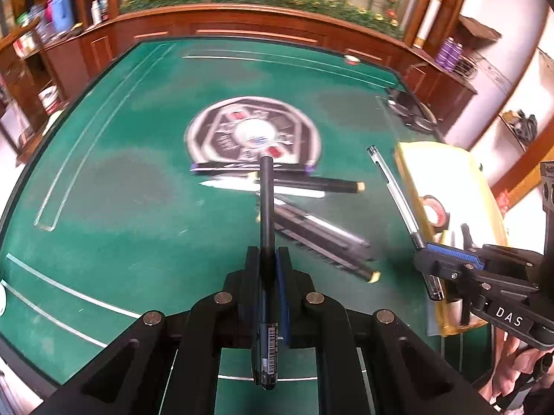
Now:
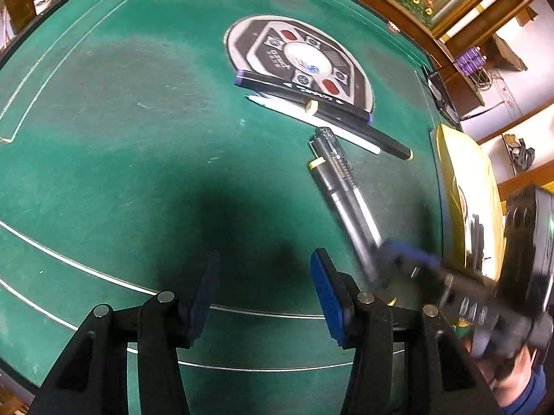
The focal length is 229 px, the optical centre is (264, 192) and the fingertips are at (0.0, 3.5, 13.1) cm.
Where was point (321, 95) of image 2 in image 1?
[260, 165]
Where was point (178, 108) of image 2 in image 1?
[157, 200]
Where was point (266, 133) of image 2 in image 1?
[218, 207]
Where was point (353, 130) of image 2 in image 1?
[294, 185]
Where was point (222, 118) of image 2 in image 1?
[186, 202]
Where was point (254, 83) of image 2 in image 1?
[207, 171]
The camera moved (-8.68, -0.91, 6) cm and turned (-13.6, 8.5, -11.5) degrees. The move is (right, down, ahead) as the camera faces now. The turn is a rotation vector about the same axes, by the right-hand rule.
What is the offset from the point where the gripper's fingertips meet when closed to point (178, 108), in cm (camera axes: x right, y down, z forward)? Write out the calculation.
In image 1: (157, 200)
Lens distortion: significant, but it mostly cancels in the depth
Without the rotation = (157, 200) rotated by (13.6, -8.5, 11.5) degrees = (114, 115)
Disparity in x = 114 - 178 = -64 px
Pixels from centre = 114 - 264 = -150 px
Depth = (focal length · move right - pixels from centre · move ahead) / disparity = (229 · (-8.68) - (-150) · 6) / (-64) = (-1987.72 - (-900)) / (-64) = -1087.72 / (-64) = 17.0 cm
Right of the camera ≈ -7.1 cm
Down from the camera ≈ -6.9 cm
Offset = (right, down, depth) - fingertips = (-7.1, -6.9, 17.0) - (0.0, 3.5, 13.1) = (-7.1, -10.4, 3.9) cm
Between the fingers? no
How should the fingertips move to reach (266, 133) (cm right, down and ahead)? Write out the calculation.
In image 1: (218, 207)
Lens distortion: small
Without the rotation = (218, 207) rotated by (13.6, -8.5, 11.5) degrees = (184, 138)
Disparity in x = 184 - 266 = -82 px
Pixels from centre = 184 - 264 = -80 px
Depth = (focal length · move right - pixels from centre · move ahead) / disparity = (229 · (-8.68) - (-80) · 6) / (-82) = (-1987.72 - (-480)) / (-82) = -1507.72 / (-82) = 18.4 cm
Right of the camera ≈ 0.1 cm
Down from the camera ≈ -4.9 cm
Offset = (right, down, depth) - fingertips = (0.1, -4.9, 18.4) - (0.0, 3.5, 13.1) = (0.1, -8.4, 5.3) cm
Between the fingers? no
